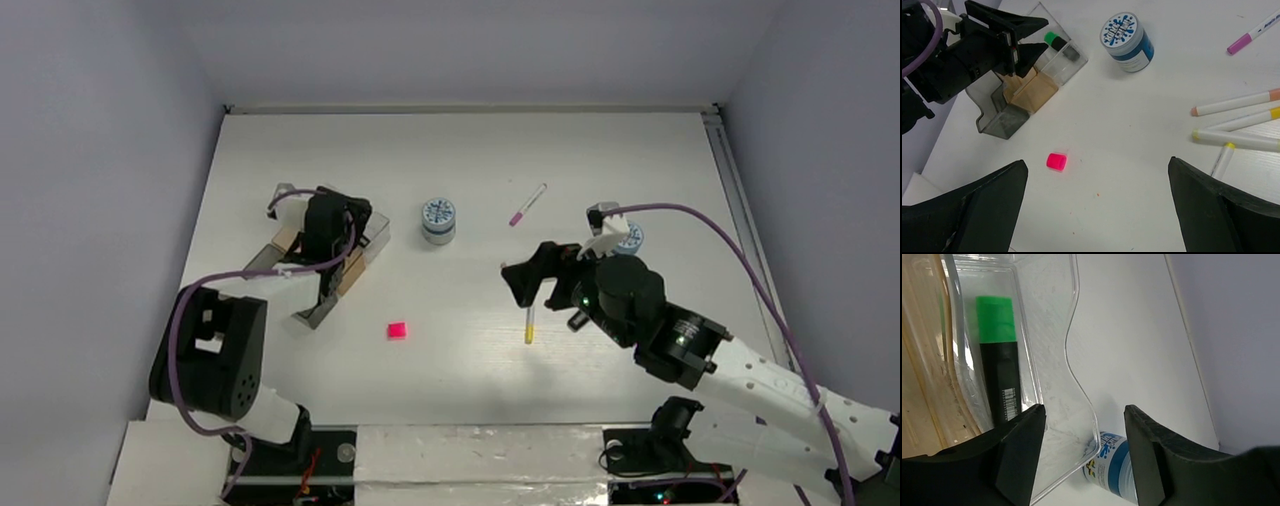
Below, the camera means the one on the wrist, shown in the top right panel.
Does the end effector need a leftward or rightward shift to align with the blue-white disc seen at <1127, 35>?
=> Easy: right.
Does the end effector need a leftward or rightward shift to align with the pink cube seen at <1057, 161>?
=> Easy: left.
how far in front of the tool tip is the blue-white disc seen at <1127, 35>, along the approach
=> 26 cm ahead.
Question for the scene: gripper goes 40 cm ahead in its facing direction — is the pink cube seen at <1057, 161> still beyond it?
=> no
